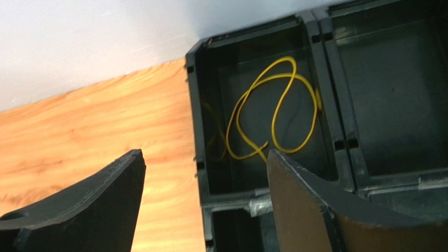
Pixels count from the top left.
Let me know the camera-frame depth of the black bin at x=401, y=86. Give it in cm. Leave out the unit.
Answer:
31.0
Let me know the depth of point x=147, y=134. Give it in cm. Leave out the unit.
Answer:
37.7
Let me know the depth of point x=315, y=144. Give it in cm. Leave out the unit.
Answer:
32.1
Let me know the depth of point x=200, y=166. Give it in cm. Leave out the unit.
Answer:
26.7
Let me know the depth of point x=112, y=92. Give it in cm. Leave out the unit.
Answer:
40.0
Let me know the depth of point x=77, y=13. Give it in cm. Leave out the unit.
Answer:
26.0
